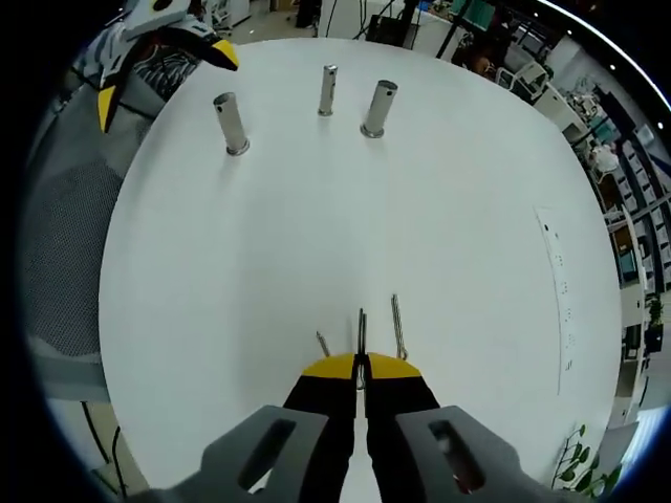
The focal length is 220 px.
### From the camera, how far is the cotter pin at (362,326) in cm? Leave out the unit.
15.4

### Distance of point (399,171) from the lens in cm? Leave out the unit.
20.6

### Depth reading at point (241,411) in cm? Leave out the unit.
12.3

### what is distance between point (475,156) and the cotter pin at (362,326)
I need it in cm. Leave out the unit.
25.7

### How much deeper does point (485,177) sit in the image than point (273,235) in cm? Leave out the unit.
6.4

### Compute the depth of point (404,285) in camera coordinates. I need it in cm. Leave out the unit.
17.3

